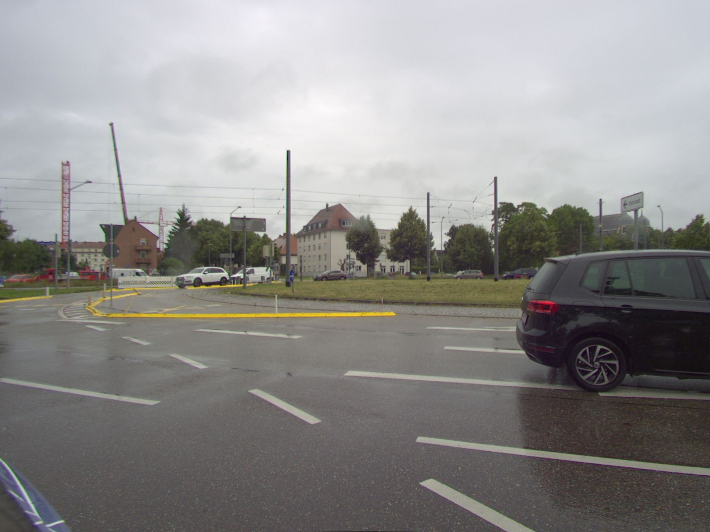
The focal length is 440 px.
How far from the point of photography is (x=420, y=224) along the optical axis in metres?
74.7

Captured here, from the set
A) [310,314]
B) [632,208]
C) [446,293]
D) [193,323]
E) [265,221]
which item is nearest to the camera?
[193,323]

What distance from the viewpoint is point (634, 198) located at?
12943 mm

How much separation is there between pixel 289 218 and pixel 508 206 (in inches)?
2306

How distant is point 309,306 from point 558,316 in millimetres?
10268

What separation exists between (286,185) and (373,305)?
16144 millimetres

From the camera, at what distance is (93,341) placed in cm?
897

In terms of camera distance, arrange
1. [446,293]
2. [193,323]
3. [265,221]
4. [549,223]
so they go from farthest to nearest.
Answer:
[549,223]
[265,221]
[446,293]
[193,323]

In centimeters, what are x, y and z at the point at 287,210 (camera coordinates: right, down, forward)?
(-427, -345, 2829)

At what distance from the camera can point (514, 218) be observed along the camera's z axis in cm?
7327

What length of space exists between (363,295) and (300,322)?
5.67 meters

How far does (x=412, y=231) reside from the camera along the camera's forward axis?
7355 centimetres

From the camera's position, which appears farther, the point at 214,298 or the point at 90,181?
the point at 90,181

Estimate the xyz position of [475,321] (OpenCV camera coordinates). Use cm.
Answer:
(297, 132, 1077)

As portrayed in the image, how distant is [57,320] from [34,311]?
388cm

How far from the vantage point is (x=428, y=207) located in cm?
4387

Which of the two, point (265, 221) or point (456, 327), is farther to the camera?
point (265, 221)

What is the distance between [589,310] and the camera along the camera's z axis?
15.4 ft

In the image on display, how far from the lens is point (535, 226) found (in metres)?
68.9

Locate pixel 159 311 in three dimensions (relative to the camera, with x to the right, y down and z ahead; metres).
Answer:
(-6.38, 1.45, 14.69)

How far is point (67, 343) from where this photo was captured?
8747 mm

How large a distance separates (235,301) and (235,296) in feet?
7.05
